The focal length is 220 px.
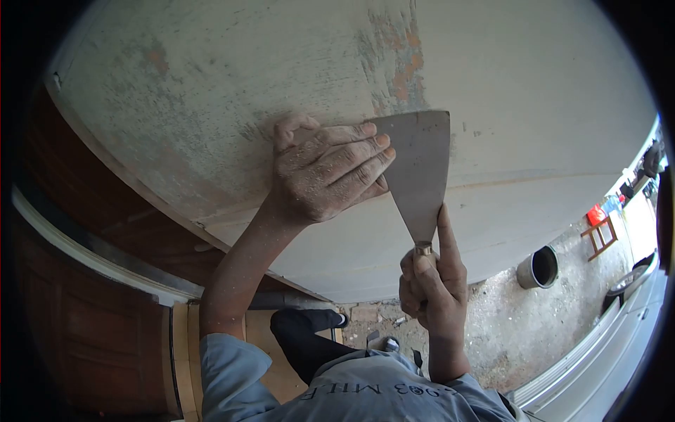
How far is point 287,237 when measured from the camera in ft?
0.728

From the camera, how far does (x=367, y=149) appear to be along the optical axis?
15.2 cm

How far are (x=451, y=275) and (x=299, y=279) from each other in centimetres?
53.3

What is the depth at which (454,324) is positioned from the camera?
177 millimetres

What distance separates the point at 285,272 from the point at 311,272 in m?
0.074

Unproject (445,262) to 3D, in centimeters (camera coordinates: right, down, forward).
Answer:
(10.0, 4.1, 19.2)

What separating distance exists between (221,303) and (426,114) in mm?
318

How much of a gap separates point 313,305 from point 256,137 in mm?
1250

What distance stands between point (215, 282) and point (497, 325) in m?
1.683

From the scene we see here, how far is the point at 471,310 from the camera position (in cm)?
122.3

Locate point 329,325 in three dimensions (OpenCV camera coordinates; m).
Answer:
(-0.064, 0.470, 0.880)

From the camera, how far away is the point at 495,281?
1273 mm

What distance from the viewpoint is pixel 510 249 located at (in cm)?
115.6

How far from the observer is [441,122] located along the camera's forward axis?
154mm

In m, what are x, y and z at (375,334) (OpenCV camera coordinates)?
(0.106, 0.374, 0.633)

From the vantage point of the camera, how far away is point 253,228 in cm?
22.0

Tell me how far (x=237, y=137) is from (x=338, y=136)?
9.1cm

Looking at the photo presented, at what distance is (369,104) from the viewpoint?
0.489ft
